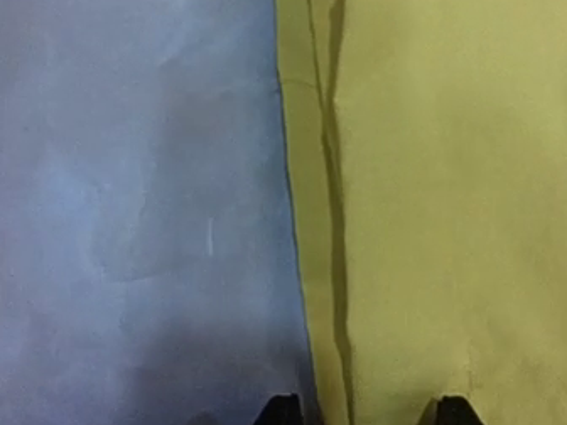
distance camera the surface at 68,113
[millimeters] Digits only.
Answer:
118
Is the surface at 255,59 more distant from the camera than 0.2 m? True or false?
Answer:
False
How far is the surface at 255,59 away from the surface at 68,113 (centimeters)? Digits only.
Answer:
4.3
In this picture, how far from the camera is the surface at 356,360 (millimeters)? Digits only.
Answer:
102
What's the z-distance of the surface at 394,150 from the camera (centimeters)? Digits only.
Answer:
10.8
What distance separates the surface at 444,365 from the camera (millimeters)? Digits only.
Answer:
101
